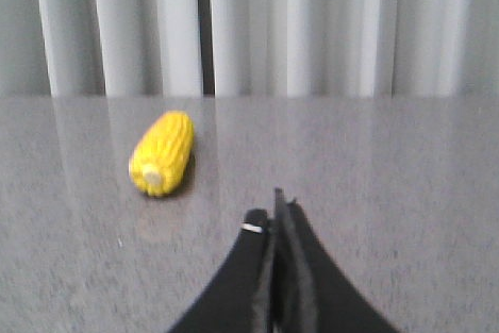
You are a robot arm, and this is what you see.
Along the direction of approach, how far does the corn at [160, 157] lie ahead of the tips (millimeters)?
349 millimeters
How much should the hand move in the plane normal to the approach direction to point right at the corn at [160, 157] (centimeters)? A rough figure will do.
Left: 11 centimeters, down: 15 centimeters
